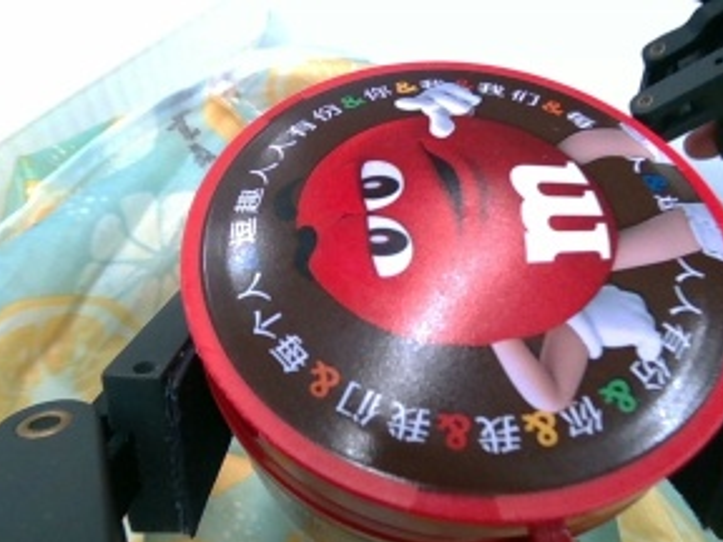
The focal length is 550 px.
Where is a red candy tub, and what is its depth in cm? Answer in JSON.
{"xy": [470, 297], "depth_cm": 5.9}
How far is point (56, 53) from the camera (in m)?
0.24
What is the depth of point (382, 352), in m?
0.06
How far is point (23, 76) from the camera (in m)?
0.23
